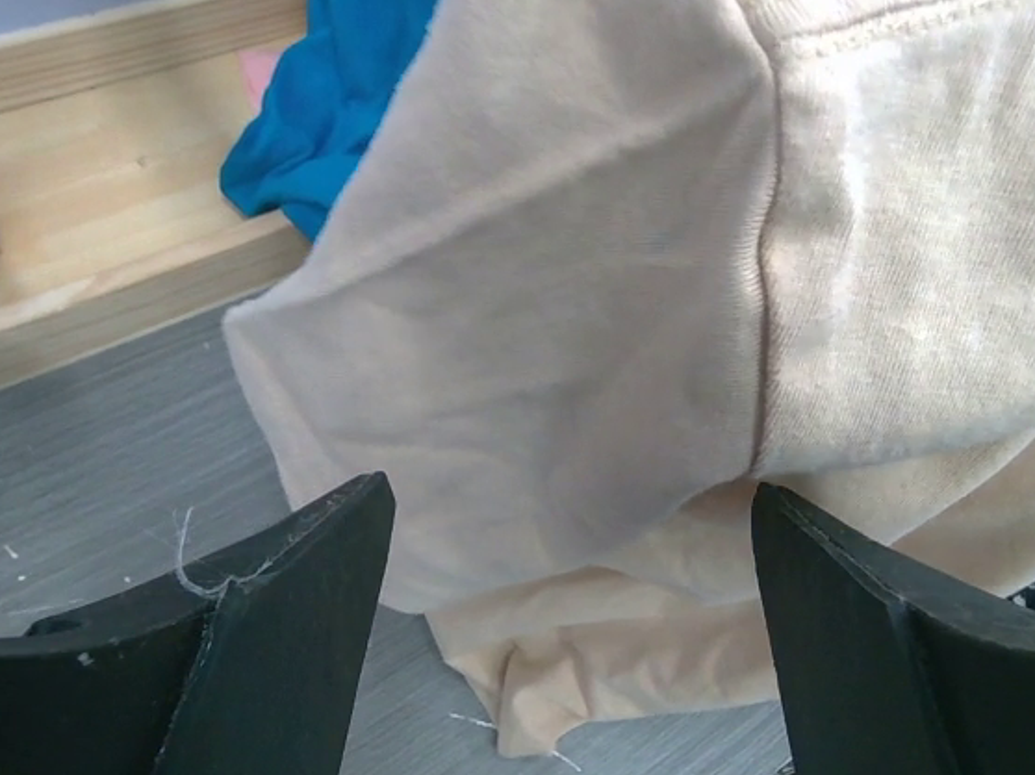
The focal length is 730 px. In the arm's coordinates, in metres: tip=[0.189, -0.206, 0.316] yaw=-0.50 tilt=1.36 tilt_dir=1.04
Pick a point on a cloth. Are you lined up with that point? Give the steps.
Cloth: pixel (850, 175)
Spot straight below the gripper: (509, 667)
Error right in the image ≈ 0.036 m
Error up in the image ≈ 0.031 m
Image right, in the arm's axes = (cos(yaw), sin(yaw)) = (cos(-0.50), sin(-0.50)) = (0.878, -0.479)
Image up, in the arm's axes = (-sin(yaw), cos(yaw)) = (0.479, 0.878)
Move = error right × image right + error up × image up = 0.036 × (0.878, -0.479) + 0.031 × (0.479, 0.878) = (0.046, 0.010) m
New position = tip + move = (0.189, -0.206) + (0.046, 0.010) = (0.235, -0.196) m
Distance to move = √(0.046² + 0.010²) = 0.047 m
Lined up (within 0.02 m)? 0.047 ≥ 0.02, so no
